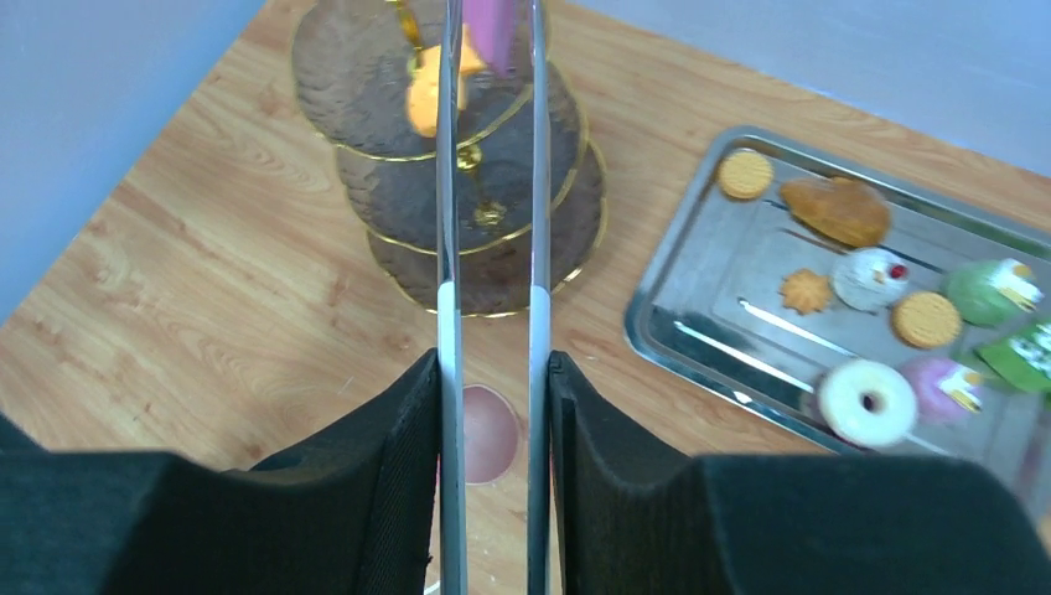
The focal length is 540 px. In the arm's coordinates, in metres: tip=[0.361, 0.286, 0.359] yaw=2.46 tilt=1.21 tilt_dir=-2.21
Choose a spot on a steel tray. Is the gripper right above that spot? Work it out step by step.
Steel tray: at (709, 327)
Where the gripper would land: (561, 444)
Offset right in the picture: about 0.138 m
Offset up in the picture: about 0.101 m
Picture right, in the arm's axes = (cos(yaw), sin(yaw)) = (cos(2.46), sin(2.46)) = (-0.777, 0.630)
Picture up, in the arm's axes = (-sin(yaw), cos(yaw)) = (-0.630, -0.777)
Move = offset right * picture right + offset up * picture up = 0.138 * (-0.777, 0.630) + 0.101 * (-0.630, -0.777) = (-0.171, 0.008) m
Target = tip + move = (0.361, 0.286) + (-0.171, 0.008) = (0.190, 0.294) m
Length of the move = sqrt((-0.171)^2 + 0.008^2) = 0.171 m
Lined up (within 0.02 m)? 0.171 >= 0.02, so no
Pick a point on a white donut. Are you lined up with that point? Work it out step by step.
White donut: at (866, 397)
Where the gripper would land: (561, 444)
Offset right in the picture: about 0.253 m
Offset up in the picture: about 0.033 m
Picture right, in the arm's axes = (cos(yaw), sin(yaw)) = (cos(2.46), sin(2.46)) = (-0.777, 0.630)
Picture up, in the arm's axes = (-sin(yaw), cos(yaw)) = (-0.630, -0.777)
Move = offset right * picture right + offset up * picture up = 0.253 * (-0.777, 0.630) + 0.033 * (-0.630, -0.777) = (-0.217, 0.134) m
Target = tip + move = (0.361, 0.286) + (-0.217, 0.134) = (0.144, 0.420) m
Length of the move = sqrt((-0.217)^2 + 0.134^2) = 0.255 m
Lined up (within 0.02 m)? 0.255 >= 0.02, so no
